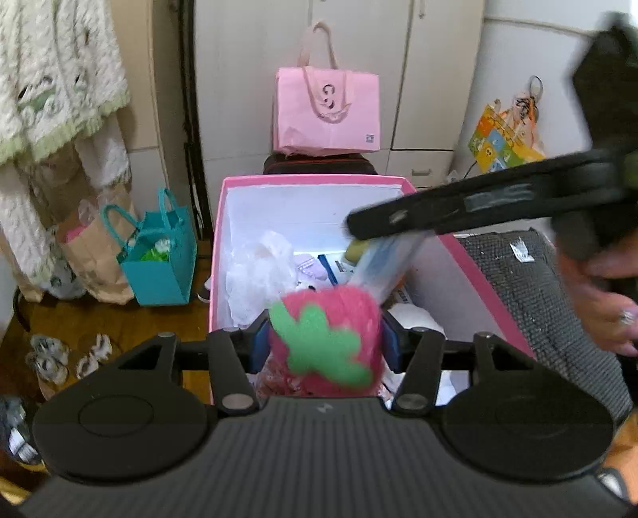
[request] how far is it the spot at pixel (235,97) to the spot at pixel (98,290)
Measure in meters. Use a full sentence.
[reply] A straight line from the spot at pixel (235,97) to the spot at pixel (98,290) would be 0.787 m long.
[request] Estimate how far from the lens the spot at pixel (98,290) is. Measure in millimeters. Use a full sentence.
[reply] In camera coordinates, the spot at pixel (98,290) has a depth of 796 mm.
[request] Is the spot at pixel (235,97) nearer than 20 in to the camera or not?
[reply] no
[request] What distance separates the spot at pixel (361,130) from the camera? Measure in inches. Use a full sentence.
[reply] The spot at pixel (361,130) is at a depth of 33.6 in.
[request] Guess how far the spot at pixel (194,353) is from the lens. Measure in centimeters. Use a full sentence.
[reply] From where the picture was taken, the spot at pixel (194,353) is about 9.0 cm away.
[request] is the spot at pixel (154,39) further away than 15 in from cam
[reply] yes
